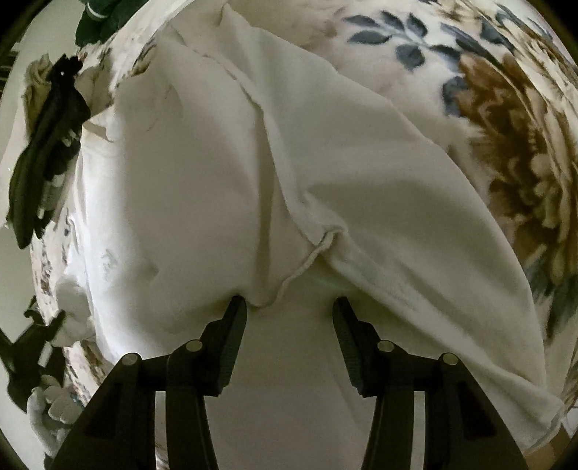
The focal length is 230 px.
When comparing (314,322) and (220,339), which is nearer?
(220,339)

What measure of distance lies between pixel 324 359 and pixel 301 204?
91 mm

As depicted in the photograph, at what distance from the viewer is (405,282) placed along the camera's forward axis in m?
0.108

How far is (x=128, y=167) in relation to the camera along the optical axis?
153 millimetres

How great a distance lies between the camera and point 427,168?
9.7 cm

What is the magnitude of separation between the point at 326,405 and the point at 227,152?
17.7cm

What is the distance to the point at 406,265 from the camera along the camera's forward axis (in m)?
0.108

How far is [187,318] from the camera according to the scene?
0.443 ft

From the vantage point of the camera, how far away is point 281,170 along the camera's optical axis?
121mm

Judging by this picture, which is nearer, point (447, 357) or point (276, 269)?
point (447, 357)

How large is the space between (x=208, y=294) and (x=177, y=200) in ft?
0.219

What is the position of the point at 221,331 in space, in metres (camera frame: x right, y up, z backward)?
(-0.029, -0.041, -0.087)

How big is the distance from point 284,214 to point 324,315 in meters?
0.062

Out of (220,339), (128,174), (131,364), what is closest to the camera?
(131,364)

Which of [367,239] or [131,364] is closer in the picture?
[131,364]

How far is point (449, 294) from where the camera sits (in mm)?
102

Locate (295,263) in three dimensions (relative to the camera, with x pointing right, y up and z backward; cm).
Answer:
(0.4, -1.5, -12.3)

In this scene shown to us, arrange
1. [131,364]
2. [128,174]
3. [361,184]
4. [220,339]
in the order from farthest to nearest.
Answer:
1. [128,174]
2. [361,184]
3. [220,339]
4. [131,364]

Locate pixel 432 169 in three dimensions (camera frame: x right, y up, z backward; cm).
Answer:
(7.4, 3.5, -9.7)

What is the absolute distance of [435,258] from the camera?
105 millimetres

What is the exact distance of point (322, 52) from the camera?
0.120 m

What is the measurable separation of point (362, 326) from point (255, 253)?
0.071 m

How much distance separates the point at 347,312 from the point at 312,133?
0.322ft
